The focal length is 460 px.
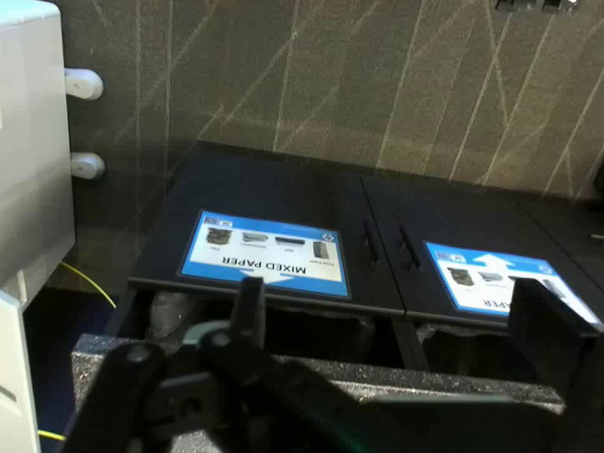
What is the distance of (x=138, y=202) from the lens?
55.50 inches

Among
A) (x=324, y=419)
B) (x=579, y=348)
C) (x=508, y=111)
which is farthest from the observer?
(x=508, y=111)

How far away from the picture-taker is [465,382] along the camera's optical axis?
628mm

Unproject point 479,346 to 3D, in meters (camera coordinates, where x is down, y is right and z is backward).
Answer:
(0.222, 0.328, -0.852)

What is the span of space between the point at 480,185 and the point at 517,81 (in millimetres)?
313

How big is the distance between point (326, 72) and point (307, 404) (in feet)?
4.074

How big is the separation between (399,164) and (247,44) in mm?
549

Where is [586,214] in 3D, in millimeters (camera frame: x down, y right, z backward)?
(-33, 814, -1324)

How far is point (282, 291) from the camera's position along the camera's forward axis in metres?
0.761

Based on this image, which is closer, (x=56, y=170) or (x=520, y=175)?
(x=56, y=170)

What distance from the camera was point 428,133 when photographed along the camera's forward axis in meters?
1.333

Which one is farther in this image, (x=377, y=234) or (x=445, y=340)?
(x=377, y=234)

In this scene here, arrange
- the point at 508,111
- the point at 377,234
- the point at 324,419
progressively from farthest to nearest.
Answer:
the point at 508,111 → the point at 377,234 → the point at 324,419

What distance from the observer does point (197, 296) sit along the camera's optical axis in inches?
29.15

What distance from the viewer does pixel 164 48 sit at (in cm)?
119.8

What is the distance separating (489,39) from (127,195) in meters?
1.111

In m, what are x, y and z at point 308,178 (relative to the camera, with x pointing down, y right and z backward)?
(-0.123, 0.017, -1.191)

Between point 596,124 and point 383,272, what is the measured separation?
3.049ft

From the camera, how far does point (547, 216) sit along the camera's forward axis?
4.138 ft

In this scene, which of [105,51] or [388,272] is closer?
[388,272]

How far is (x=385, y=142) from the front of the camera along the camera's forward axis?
1.344 meters

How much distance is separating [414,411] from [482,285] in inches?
33.98

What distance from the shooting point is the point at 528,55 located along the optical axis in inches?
48.72
